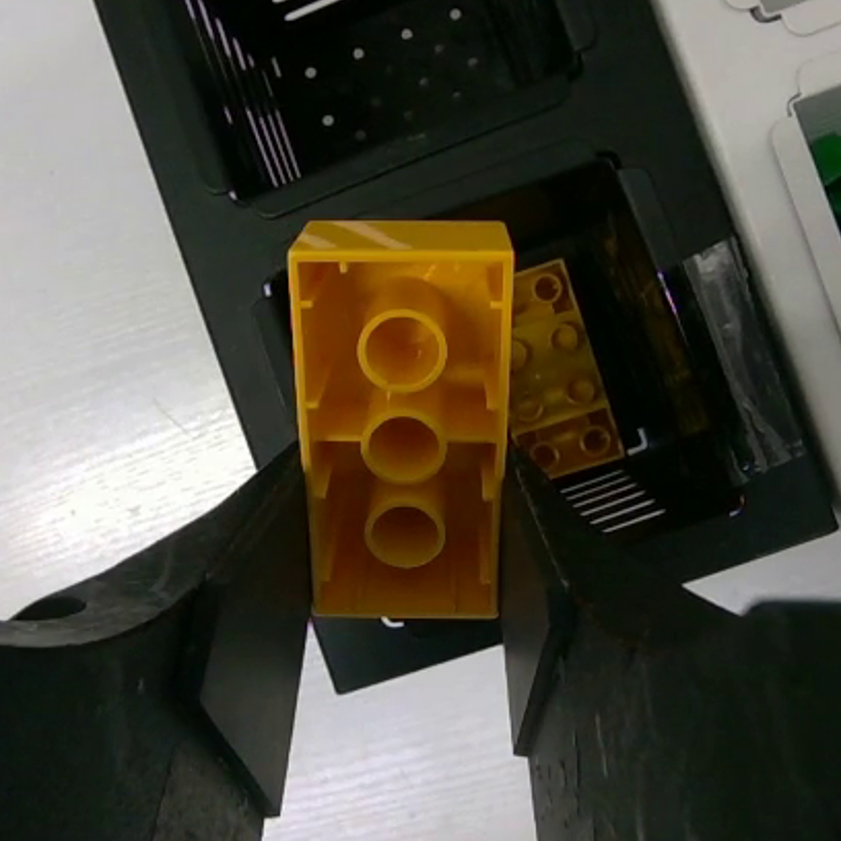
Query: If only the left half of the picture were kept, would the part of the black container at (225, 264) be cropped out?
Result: no
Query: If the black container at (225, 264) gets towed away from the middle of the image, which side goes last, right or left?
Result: right
